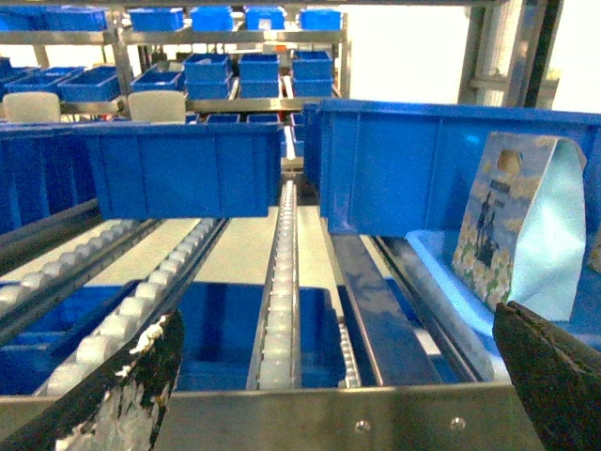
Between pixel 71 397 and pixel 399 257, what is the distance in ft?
1.564

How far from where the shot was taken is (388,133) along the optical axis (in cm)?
46.2

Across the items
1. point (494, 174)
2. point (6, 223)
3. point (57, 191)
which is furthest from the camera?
point (57, 191)

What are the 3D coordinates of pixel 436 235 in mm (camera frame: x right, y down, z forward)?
(160, 5, 484)

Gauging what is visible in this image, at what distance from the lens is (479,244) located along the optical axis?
375mm

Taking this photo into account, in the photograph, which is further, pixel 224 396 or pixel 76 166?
pixel 76 166

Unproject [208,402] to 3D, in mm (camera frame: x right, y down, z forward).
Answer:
(-58, 98, 216)

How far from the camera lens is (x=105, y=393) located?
0.067 meters

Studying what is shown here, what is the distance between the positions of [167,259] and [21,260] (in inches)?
8.56

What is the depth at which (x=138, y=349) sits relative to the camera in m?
0.078

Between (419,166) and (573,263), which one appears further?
(419,166)

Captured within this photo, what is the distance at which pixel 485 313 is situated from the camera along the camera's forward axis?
0.334m

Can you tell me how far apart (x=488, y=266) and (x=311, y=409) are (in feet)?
0.727

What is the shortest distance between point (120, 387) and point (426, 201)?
1.524ft

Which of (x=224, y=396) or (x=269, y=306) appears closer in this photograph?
(x=224, y=396)

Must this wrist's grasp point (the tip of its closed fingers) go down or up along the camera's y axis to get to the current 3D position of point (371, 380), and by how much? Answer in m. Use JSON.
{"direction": "down", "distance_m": 0.074}

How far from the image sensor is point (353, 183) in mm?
480

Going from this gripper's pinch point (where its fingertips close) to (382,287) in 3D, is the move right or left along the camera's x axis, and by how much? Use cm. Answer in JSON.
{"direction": "right", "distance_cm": 5.8}

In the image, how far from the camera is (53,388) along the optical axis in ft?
0.866

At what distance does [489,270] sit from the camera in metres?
0.347

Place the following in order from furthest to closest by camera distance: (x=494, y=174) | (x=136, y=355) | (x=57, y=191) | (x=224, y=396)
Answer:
(x=57, y=191)
(x=494, y=174)
(x=224, y=396)
(x=136, y=355)

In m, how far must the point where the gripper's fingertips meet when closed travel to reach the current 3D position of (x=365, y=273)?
0.286

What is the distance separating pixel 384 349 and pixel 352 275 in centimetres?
12.4

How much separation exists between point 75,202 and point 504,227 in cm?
72.0

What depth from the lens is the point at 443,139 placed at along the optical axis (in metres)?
0.464

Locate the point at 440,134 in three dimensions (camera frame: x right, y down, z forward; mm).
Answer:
(158, -118, 460)

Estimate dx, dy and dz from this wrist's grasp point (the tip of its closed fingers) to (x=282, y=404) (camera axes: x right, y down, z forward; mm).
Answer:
(-25, 78, 118)
